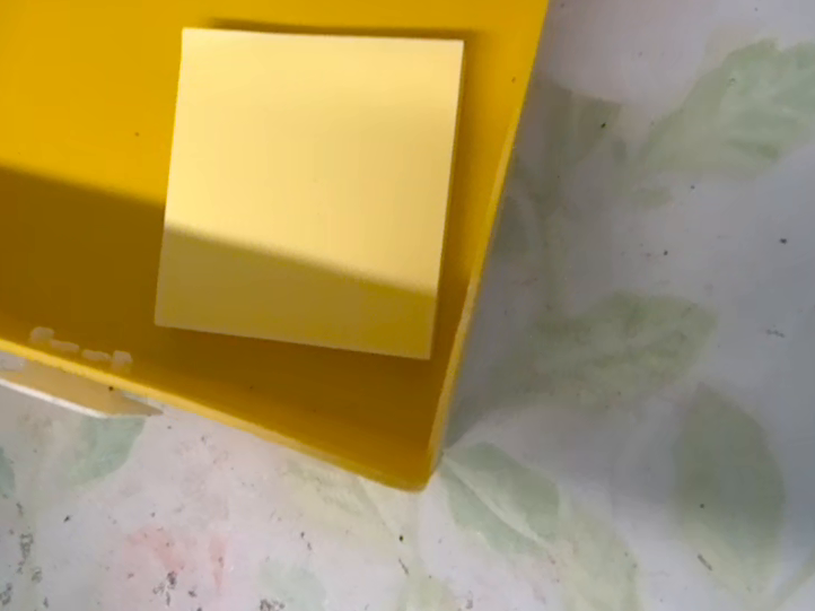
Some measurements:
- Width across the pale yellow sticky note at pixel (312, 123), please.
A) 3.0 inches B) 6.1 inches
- A
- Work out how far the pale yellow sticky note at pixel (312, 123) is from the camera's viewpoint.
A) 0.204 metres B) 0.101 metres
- A
